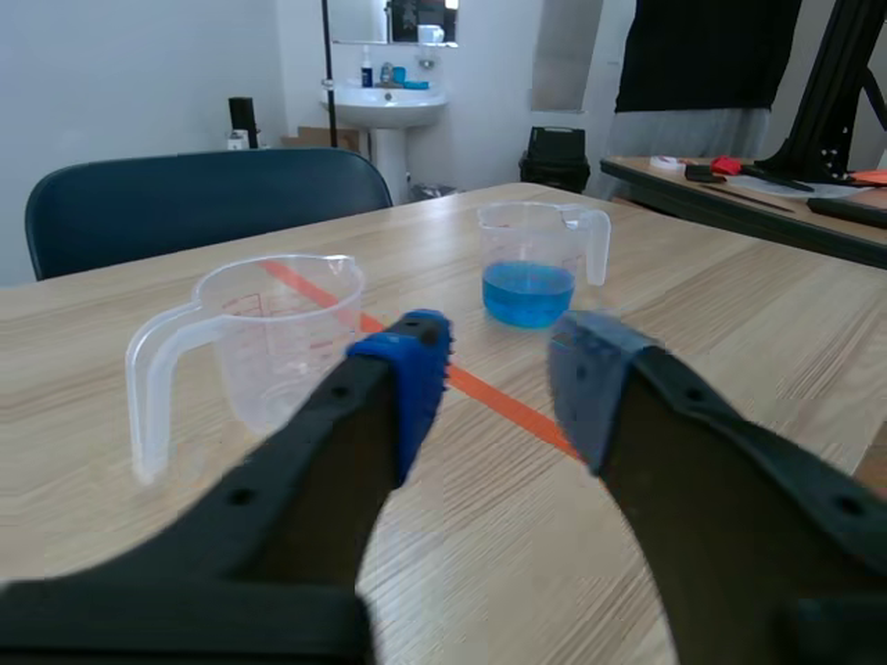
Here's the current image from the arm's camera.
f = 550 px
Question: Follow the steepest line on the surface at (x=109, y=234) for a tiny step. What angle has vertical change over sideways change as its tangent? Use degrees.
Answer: About 58°

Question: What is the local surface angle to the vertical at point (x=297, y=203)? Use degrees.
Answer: About 33°

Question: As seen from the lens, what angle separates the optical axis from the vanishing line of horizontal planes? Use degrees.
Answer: About 28°

